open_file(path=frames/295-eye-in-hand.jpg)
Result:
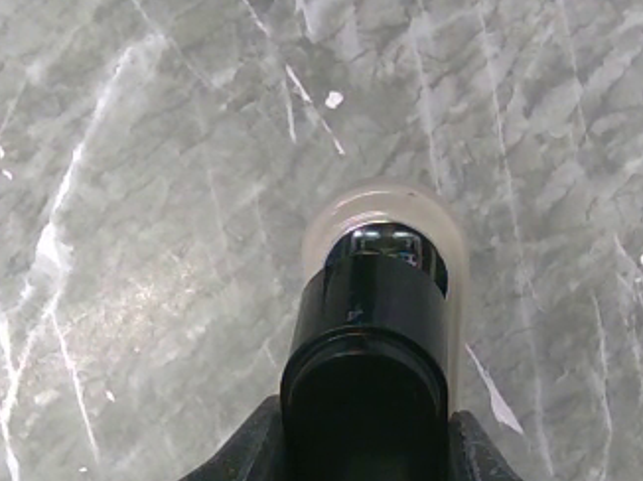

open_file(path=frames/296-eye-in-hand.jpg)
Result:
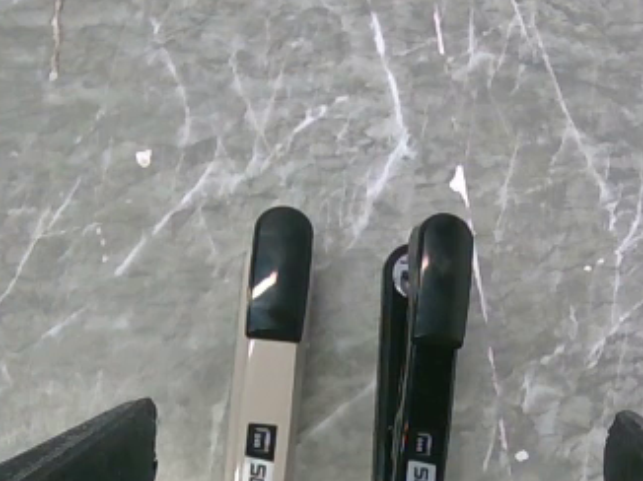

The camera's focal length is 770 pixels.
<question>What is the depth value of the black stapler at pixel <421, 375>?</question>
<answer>0.352 m</answer>
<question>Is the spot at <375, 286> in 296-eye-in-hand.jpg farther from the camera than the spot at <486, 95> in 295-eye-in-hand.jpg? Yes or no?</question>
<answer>yes</answer>
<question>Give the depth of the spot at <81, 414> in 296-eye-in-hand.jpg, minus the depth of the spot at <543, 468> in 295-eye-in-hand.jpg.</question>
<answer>0.079 m</answer>
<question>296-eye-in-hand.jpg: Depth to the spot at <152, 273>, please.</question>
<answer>0.410 m</answer>
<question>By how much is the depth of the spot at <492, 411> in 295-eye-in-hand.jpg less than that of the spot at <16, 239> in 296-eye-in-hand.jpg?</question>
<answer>0.110 m</answer>
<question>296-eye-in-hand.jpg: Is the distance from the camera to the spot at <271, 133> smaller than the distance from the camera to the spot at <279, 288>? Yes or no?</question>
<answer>no</answer>
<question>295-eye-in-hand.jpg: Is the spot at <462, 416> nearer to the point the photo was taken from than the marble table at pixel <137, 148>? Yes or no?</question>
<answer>yes</answer>
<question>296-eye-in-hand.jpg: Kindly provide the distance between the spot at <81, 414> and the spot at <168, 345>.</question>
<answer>0.052 m</answer>
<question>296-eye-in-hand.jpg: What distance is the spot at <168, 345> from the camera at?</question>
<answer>0.395 m</answer>
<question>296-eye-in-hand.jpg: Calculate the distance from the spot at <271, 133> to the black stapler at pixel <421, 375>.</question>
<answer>0.175 m</answer>
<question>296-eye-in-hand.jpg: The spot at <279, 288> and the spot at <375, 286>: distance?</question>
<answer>0.084 m</answer>
